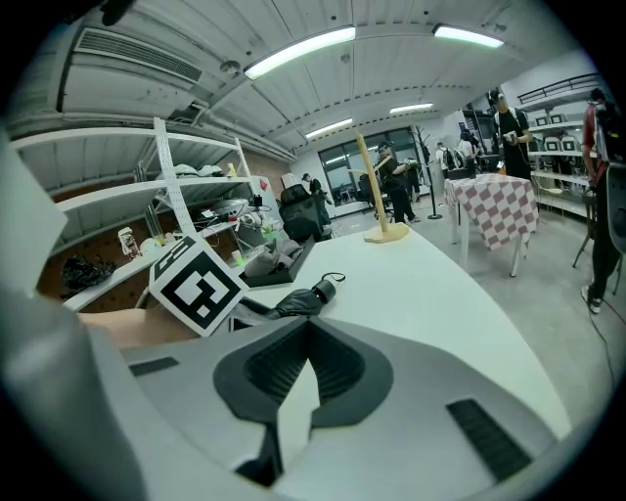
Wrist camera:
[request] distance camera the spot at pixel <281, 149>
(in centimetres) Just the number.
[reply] 342.4
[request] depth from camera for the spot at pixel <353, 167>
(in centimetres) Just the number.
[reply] 446.9
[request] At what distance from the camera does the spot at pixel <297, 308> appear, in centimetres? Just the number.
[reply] 22.4
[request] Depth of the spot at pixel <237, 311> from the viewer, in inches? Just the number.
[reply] 5.4
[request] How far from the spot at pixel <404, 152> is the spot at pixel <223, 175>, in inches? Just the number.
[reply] 214.3
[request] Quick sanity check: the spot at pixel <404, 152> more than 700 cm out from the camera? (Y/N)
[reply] N
